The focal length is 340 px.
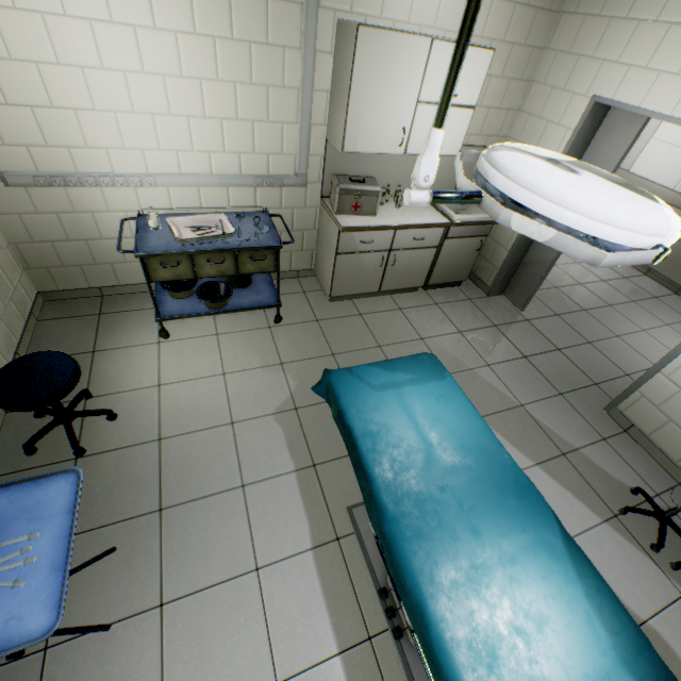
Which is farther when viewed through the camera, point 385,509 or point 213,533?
point 213,533

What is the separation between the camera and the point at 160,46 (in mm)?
2342

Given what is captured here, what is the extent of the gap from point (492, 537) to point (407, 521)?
1.19 ft

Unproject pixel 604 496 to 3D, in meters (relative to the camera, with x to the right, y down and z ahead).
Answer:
(2.02, 1.19, 2.60)

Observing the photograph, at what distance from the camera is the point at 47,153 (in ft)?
8.29

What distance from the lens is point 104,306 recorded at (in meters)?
3.30

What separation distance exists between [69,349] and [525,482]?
3.47 m

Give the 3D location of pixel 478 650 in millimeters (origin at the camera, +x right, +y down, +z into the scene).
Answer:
(466, 1050, 1152)

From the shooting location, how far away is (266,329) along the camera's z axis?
339 cm

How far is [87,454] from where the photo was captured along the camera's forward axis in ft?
7.53

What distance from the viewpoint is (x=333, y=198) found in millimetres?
3232

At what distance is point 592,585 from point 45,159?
163 inches

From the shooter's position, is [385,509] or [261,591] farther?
[261,591]

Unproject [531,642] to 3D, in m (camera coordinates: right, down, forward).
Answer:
(0.67, 1.05, 1.19)

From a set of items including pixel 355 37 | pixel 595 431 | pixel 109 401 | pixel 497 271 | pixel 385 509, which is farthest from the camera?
pixel 497 271

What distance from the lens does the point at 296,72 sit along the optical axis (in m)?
2.71

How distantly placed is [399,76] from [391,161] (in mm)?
908

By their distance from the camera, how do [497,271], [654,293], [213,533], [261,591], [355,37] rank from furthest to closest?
[654,293] → [497,271] → [355,37] → [213,533] → [261,591]

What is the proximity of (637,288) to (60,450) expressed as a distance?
23.2 feet

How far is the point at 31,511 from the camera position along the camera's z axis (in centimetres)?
139

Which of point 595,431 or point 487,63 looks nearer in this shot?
point 487,63

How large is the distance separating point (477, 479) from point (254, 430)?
163 centimetres

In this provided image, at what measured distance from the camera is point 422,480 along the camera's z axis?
1557 millimetres
